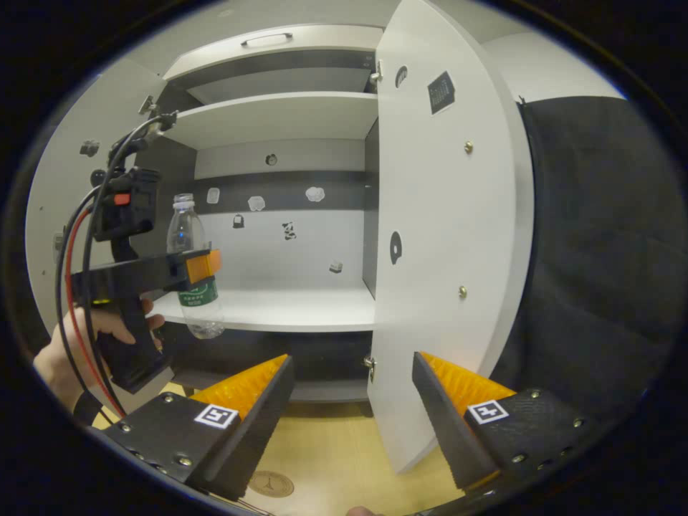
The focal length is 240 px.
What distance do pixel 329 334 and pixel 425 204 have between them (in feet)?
1.769

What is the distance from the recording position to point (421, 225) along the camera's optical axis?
18.8 cm

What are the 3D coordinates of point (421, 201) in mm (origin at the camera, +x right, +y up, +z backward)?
(66, 56, -184)

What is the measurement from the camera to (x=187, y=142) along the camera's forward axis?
0.421 meters

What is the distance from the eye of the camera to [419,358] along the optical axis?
0.129 meters

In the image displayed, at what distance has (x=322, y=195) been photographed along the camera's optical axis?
0.554 metres

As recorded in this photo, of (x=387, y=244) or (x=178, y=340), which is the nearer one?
(x=387, y=244)

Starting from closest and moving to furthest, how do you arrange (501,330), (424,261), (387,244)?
(501,330) < (424,261) < (387,244)

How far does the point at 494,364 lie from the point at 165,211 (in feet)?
2.041

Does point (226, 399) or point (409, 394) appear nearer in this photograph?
point (226, 399)

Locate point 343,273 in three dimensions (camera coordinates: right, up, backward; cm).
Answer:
(-0.1, -4.5, -58.6)

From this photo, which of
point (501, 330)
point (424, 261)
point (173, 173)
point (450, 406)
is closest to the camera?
point (450, 406)

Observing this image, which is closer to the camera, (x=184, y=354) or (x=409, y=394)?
(x=409, y=394)

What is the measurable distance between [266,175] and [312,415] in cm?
70.6

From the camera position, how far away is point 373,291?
1.497ft

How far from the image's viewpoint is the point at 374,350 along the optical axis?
1.168 feet

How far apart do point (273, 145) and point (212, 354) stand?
0.661 metres

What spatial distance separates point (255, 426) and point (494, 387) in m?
0.114

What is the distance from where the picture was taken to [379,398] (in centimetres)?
30.9

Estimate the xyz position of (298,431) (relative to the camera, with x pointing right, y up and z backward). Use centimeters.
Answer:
(-11.2, -46.0, -37.9)

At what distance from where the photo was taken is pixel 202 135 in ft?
1.324

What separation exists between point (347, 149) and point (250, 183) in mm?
275

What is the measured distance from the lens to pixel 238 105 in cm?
31.2
